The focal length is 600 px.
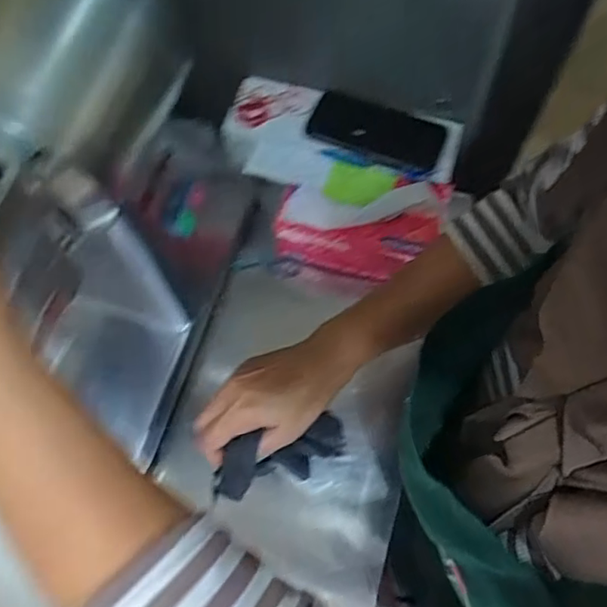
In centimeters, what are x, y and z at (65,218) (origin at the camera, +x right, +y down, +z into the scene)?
(-18.2, -6.5, 45.5)

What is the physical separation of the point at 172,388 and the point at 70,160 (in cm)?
27.5

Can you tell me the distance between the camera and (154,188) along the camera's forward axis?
596mm

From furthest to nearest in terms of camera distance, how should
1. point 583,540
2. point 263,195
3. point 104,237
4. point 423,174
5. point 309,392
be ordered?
point 263,195
point 423,174
point 104,237
point 309,392
point 583,540

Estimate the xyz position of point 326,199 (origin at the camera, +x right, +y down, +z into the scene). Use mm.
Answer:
(26, -115, 660)

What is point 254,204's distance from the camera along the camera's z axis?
772mm

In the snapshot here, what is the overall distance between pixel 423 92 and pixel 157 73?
336 millimetres

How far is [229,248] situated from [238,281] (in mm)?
48

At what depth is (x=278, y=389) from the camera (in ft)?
1.567

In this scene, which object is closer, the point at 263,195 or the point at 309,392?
the point at 309,392

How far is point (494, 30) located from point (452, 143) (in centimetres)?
12.7

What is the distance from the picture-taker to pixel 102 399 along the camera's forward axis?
65.1cm

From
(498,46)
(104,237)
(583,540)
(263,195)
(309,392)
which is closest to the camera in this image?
(583,540)

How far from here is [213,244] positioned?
0.739 m

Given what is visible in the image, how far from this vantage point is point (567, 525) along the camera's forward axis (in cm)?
24.1

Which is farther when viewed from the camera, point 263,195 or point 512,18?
point 263,195

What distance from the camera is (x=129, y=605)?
223 millimetres

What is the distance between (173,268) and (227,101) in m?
0.226

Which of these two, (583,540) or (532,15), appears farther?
(532,15)

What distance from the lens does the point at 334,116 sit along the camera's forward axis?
718 millimetres

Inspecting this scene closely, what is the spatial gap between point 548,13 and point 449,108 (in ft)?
0.513

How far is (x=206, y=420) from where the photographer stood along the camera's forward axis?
49.9cm

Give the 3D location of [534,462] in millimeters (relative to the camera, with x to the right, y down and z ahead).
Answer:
(103, 71, 266)
